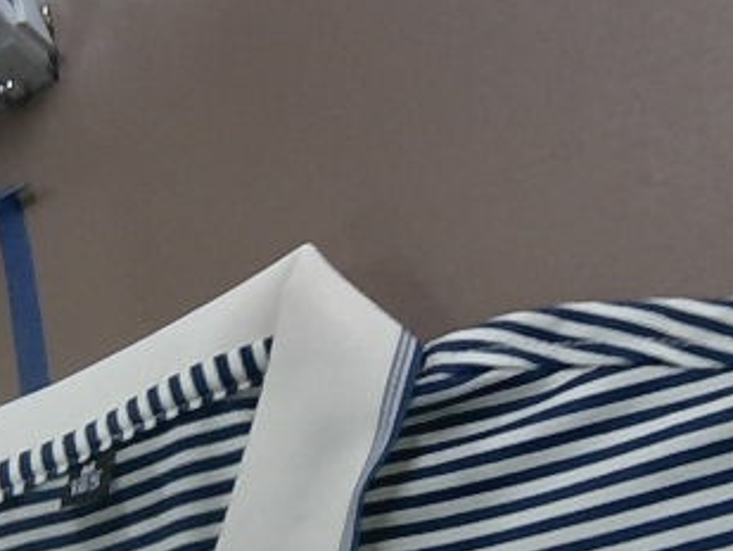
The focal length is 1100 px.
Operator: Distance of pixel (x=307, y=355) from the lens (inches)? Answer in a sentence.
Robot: Pixel (x=307, y=355) is at a depth of 10.4 inches.
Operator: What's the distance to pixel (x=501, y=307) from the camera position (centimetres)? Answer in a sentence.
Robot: Pixel (x=501, y=307) has a depth from the camera of 26.6 centimetres.
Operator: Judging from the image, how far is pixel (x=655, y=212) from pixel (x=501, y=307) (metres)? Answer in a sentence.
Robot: The straight-line distance between pixel (x=655, y=212) and pixel (x=501, y=307) is 0.042 metres.
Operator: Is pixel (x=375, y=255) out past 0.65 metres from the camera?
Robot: No.
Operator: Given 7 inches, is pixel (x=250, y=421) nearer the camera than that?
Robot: No.
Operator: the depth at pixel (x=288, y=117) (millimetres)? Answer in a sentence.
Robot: Pixel (x=288, y=117) sits 312 millimetres from the camera.
